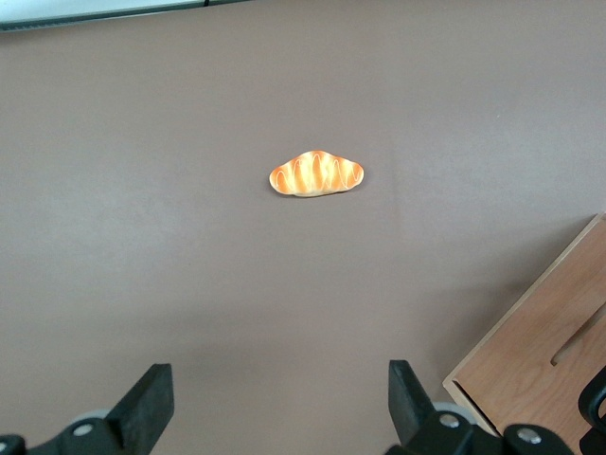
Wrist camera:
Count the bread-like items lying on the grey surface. One
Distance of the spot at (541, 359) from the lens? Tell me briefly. Maybe 0.403 meters.
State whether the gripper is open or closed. Open
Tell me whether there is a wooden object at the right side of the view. Yes, there is.
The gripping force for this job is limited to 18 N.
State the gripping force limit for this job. 18 N
